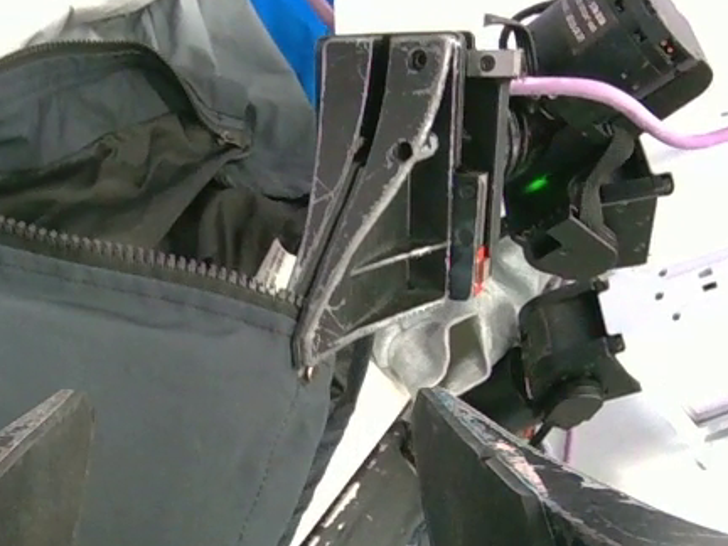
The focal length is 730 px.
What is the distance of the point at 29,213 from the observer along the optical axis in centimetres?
38.9

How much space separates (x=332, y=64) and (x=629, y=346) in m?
0.33

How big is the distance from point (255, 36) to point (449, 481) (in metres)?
0.51

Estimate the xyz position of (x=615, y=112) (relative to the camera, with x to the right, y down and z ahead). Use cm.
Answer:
(10.6, -6.9, 33.4)

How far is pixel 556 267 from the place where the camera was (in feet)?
1.28

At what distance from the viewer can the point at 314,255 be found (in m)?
0.26

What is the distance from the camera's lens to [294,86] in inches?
22.59

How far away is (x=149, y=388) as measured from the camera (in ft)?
0.72

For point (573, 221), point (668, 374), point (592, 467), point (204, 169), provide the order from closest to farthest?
point (573, 221)
point (204, 169)
point (592, 467)
point (668, 374)

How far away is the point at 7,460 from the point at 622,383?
1.620 feet

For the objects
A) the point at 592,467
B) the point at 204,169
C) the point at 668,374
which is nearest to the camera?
the point at 204,169

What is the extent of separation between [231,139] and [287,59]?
5.34 inches

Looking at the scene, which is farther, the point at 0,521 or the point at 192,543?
the point at 192,543

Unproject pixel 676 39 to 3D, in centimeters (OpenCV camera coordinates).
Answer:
(12.3, -9.3, 31.5)

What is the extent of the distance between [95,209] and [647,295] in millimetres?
363

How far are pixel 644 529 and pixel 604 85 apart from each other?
0.869 feet

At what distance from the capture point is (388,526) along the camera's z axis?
0.51 metres

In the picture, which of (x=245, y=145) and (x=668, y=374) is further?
(x=668, y=374)

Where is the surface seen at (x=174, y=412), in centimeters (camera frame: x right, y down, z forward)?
(-6.0, 4.4, 22.2)

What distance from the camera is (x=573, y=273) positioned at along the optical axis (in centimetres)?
39.5

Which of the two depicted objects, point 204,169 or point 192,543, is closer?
point 192,543

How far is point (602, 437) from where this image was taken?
29.03 inches

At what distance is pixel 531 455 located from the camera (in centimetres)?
10.9
